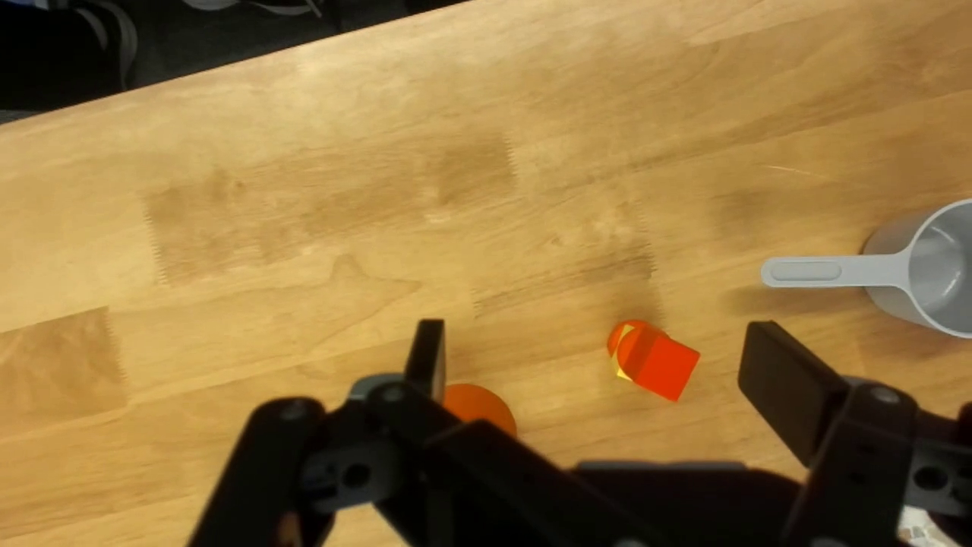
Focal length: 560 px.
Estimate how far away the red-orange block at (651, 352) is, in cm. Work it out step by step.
True size ≈ 3.4 cm
Edges: (636, 384), (662, 331)
Size in the image = √((662 − 636)² + (384 − 331)²) = 59 px
Depth = focal length × true size ÷ size in the image = 560 × 3.4 ÷ 59 = 32.3 cm
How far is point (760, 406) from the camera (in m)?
0.150
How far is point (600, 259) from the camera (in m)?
0.403
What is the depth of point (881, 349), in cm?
40.1
